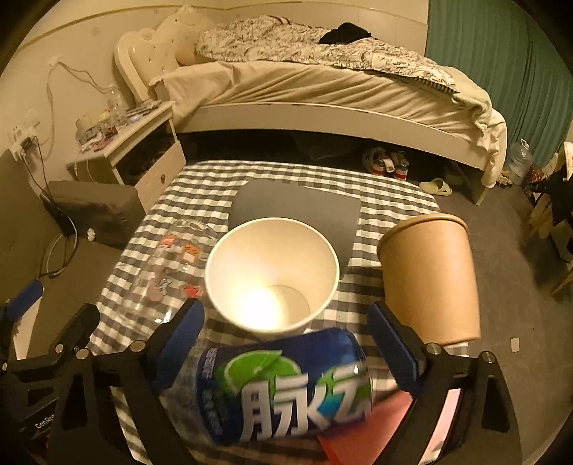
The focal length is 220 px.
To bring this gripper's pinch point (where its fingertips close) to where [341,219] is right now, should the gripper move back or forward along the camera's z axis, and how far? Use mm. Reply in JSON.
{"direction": "forward", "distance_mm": 24}

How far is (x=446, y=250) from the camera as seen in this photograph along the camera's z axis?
0.12 meters

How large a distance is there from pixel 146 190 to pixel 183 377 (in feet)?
3.12

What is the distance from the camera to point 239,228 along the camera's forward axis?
136mm

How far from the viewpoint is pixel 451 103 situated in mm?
645

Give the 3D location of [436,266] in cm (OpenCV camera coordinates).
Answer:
(9.9, 1.7, 11.9)

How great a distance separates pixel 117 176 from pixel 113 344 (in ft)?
2.54

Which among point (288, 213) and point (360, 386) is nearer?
point (360, 386)

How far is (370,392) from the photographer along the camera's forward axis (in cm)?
8.9

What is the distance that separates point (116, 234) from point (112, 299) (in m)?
0.39

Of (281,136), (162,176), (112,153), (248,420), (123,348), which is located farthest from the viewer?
(281,136)

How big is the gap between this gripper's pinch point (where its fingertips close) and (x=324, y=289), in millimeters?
24

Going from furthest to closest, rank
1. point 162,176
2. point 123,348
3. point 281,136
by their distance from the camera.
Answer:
1. point 281,136
2. point 162,176
3. point 123,348

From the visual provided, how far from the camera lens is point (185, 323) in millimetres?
85

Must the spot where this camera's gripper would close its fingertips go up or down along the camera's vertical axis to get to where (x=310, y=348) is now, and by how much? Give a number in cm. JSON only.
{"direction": "down", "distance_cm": 2.0}

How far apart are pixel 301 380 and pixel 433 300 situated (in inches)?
3.64

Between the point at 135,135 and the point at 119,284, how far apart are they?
798 millimetres

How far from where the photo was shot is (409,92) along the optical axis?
0.70 metres

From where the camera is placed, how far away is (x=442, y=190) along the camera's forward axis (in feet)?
3.41

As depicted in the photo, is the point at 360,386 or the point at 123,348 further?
the point at 123,348

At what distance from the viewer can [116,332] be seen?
16.1cm

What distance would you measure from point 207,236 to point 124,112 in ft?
2.80

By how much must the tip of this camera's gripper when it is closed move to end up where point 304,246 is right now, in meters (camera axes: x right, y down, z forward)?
(0.010, -0.033, 0.008)

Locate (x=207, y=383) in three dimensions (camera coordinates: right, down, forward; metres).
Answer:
(-0.040, 0.073, 0.090)

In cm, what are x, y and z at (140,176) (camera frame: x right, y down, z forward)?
(-67.3, -29.7, 83.0)

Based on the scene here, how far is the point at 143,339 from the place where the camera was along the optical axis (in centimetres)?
16.3

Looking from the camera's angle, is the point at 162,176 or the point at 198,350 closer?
the point at 198,350
